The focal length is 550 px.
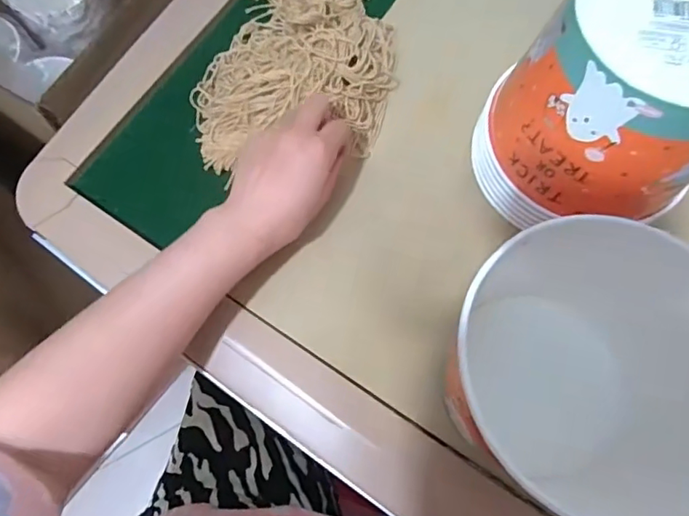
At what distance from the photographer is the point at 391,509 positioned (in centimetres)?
42.7

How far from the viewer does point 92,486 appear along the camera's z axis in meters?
1.114

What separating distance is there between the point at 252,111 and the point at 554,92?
238 mm

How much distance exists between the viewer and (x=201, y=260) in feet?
1.180

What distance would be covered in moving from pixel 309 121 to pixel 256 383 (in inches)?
8.23

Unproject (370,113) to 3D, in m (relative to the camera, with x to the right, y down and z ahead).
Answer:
(0.023, -0.129, 0.482)

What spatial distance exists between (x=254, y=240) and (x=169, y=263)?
0.059 m

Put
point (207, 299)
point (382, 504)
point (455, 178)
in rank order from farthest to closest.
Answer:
point (455, 178) → point (382, 504) → point (207, 299)

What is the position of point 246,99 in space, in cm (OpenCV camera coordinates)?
(-8.4, -13.6, 45.6)

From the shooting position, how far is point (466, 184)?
49.6 centimetres

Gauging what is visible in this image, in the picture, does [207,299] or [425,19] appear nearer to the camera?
[207,299]

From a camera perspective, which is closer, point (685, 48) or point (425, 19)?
point (685, 48)

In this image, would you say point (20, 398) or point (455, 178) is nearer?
point (20, 398)

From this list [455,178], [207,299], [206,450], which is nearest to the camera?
[207,299]

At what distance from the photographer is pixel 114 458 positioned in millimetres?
1125

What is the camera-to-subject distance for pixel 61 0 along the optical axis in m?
0.901

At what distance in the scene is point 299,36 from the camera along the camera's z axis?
456 mm

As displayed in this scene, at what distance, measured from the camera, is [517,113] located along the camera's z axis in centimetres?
39.6

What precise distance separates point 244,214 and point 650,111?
0.251 m

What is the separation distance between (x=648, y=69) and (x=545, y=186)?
0.362 ft

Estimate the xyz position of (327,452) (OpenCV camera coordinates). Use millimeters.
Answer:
(-15, 151, 438)

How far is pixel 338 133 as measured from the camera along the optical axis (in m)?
0.402

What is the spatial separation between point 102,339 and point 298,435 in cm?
18.0
